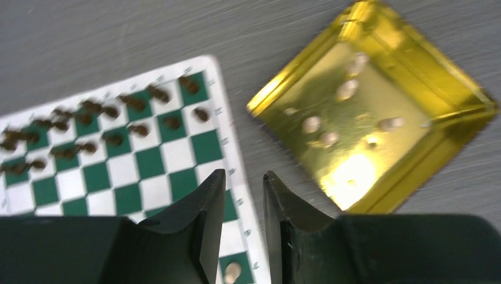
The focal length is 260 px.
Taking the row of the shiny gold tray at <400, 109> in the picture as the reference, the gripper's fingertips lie below it.
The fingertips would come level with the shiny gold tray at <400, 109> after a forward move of 12.9 cm.
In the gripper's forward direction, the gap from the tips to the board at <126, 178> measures 8.9 cm.
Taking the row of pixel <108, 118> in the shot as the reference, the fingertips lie below it.
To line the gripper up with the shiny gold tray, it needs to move 17.4 cm right.
